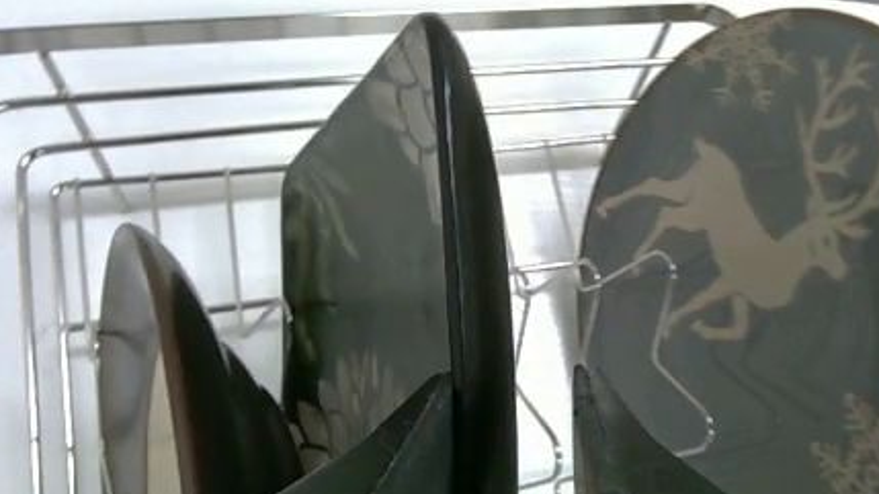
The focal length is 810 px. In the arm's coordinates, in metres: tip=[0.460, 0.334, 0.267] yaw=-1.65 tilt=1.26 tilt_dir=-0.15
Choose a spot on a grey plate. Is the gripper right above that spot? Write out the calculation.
Grey plate: at (824, 328)
Where the gripper would land: (516, 389)
Gap right in the image: about 0.125 m
Gap up in the image: about 0.051 m
Image right, in the arm's axes = (cos(yaw), sin(yaw)) = (cos(-1.65), sin(-1.65)) = (-0.079, -0.997)
Image up, in the arm's axes = (-sin(yaw), cos(yaw)) = (0.997, -0.079)
Move = gap right * image right + gap up * image up = 0.125 * (-0.079, -0.997) + 0.051 * (0.997, -0.079) = (0.041, -0.129) m
Target = tip + move = (0.460, 0.334) + (0.041, -0.129) = (0.501, 0.205) m
Distance to move = sqrt(0.041^2 + (-0.129)^2) = 0.135 m
Lined up (within 0.02 m)? 0.135 >= 0.02, so no
